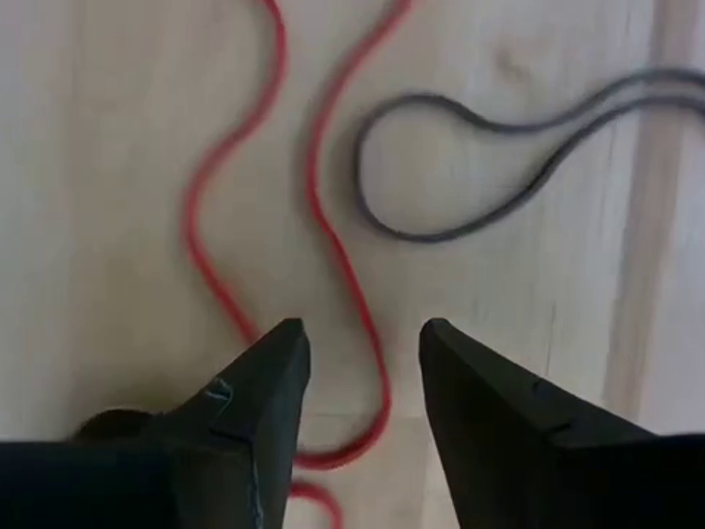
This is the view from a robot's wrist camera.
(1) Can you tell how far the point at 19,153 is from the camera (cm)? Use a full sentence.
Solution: The point at 19,153 lies at roughly 10.6cm from the camera.
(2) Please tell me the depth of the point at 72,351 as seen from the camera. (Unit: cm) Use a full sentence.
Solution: The distance from the camera to the point at 72,351 comes out to 11.2cm.
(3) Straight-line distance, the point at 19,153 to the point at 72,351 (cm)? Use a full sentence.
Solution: Between the point at 19,153 and the point at 72,351, the distance is 4.9cm.
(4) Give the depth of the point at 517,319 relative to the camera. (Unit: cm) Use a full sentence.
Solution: The point at 517,319 has a depth from the camera of 12.1cm.
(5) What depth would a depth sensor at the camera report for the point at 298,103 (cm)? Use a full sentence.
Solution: The camera is separated from the point at 298,103 by 11.0cm.
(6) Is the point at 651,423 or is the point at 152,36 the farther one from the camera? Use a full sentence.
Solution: Between the point at 651,423 and the point at 152,36, the more distant from the lens is the point at 651,423.
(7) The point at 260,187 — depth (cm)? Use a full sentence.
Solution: Along the camera's viewing axis, the point at 260,187 is 11.2cm out.
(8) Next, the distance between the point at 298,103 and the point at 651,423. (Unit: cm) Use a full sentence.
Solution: The real-world distance between the point at 298,103 and the point at 651,423 is approximately 12.1cm.
